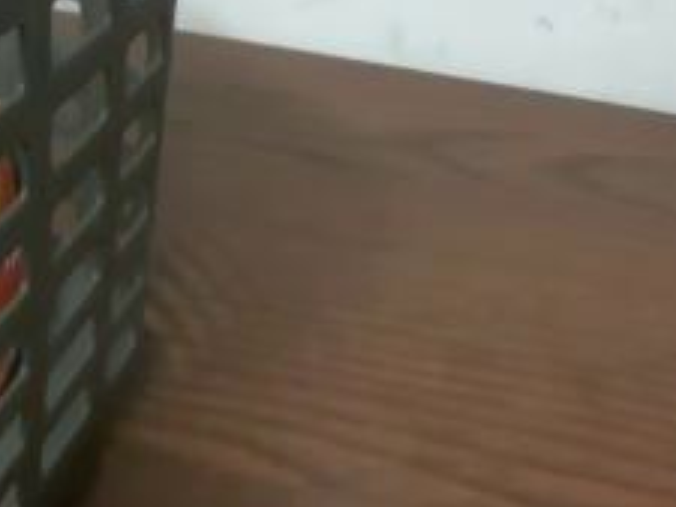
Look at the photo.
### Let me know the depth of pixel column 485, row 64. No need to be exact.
23 in

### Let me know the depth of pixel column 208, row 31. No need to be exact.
24 in

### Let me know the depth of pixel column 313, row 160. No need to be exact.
19 in

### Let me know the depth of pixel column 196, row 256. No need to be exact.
16 in

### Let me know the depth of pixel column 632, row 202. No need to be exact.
19 in

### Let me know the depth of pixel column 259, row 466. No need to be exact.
13 in

